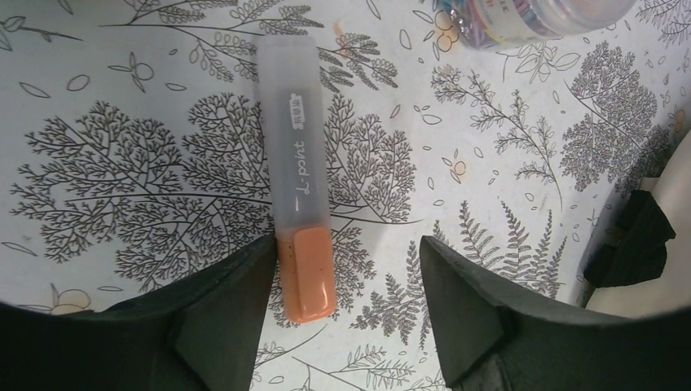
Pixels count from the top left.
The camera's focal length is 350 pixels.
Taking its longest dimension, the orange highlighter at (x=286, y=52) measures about 116 millimeters.
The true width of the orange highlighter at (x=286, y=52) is 23 millimeters.
